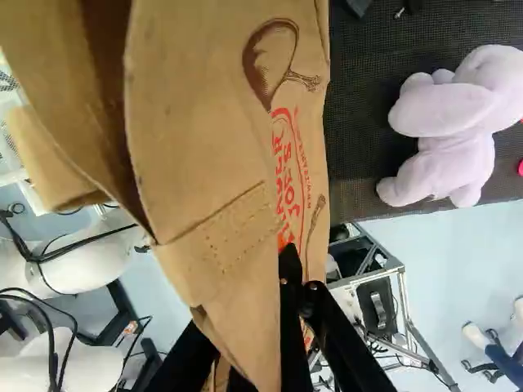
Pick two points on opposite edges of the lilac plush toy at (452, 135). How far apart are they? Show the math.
Physical size ~ 23.9 cm
Opposite edges: (442, 197), (465, 58)
Size in pixels = sqrt((465 - 442)**2 + (197 - 58)**2) = 141 px
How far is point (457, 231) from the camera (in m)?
1.24
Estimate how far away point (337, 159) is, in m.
0.47
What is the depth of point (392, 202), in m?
0.45
